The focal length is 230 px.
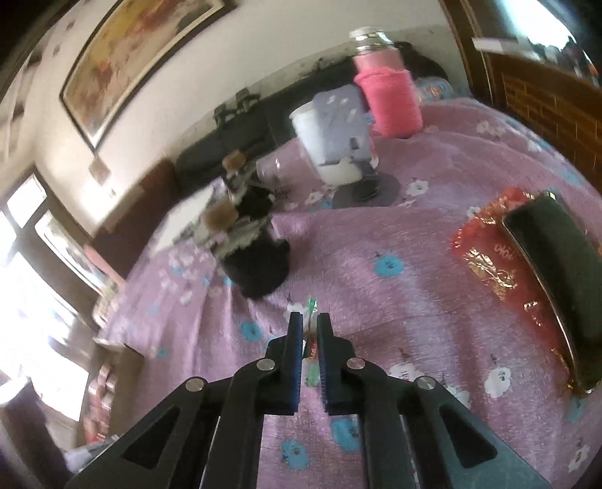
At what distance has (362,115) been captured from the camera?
0.600ft

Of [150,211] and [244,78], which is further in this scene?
[150,211]

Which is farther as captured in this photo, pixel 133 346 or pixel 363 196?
pixel 133 346

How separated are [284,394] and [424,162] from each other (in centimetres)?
26.8

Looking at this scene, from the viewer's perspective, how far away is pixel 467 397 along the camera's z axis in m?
0.090

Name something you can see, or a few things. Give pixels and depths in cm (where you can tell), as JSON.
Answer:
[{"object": "dark phone", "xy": [557, 263]}, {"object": "red packet", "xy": [485, 260], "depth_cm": 12.9}]

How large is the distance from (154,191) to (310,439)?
69.43 inches

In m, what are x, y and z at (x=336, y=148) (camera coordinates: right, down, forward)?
(0.031, -0.114, 0.219)

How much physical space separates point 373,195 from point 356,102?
4.13 inches

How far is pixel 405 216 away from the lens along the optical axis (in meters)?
0.187

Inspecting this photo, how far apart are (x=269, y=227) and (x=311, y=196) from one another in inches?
4.37

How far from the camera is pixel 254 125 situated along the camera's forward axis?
46.48 inches

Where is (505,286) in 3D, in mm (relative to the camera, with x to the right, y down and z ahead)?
(133, 19, 112)

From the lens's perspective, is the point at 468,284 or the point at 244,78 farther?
the point at 244,78

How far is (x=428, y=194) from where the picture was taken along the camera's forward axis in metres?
0.199

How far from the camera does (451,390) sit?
0.098 metres

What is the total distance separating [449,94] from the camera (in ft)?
2.021

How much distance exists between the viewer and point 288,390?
0.229ft
